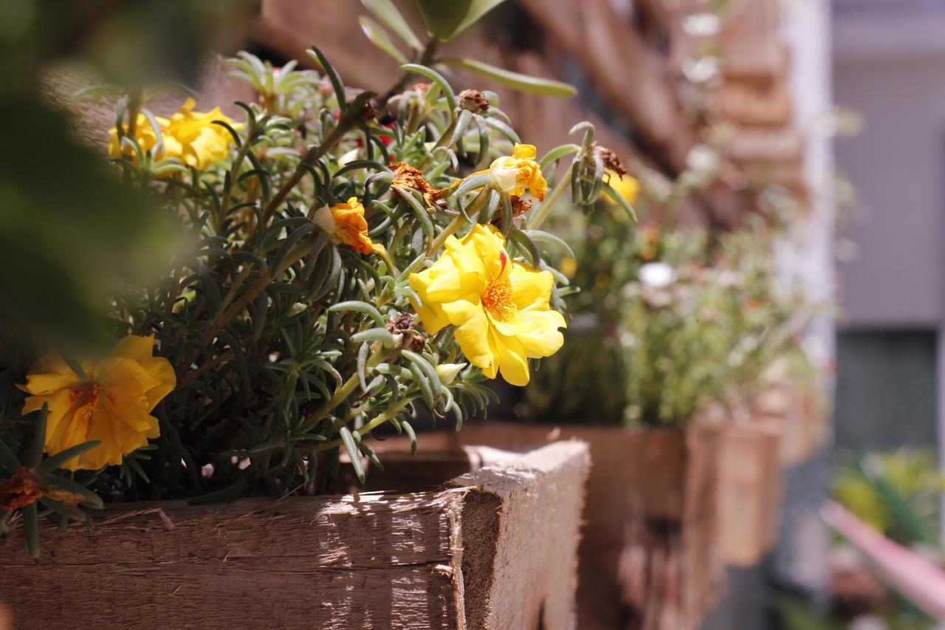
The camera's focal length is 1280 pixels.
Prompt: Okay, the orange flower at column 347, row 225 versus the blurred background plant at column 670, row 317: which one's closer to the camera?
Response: the orange flower

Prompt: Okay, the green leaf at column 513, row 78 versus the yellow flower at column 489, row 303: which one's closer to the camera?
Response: the yellow flower

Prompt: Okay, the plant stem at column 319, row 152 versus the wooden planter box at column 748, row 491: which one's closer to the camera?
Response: the plant stem

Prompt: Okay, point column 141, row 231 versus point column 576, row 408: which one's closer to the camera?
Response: point column 141, row 231

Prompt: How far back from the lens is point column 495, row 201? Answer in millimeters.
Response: 373 mm

